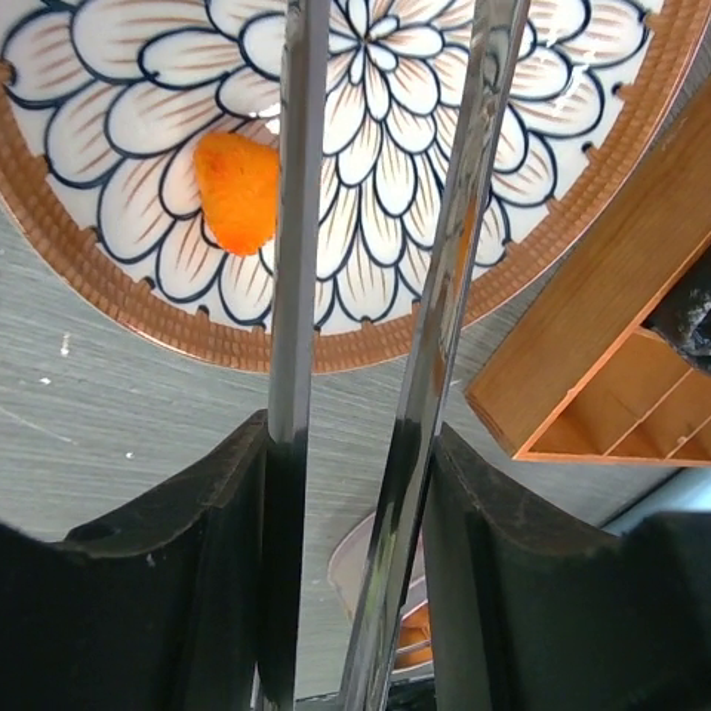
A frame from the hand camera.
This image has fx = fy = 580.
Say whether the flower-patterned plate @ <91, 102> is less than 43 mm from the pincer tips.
No.
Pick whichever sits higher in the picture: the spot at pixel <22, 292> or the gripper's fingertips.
The spot at pixel <22, 292>.
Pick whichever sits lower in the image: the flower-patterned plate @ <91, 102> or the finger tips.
The finger tips.
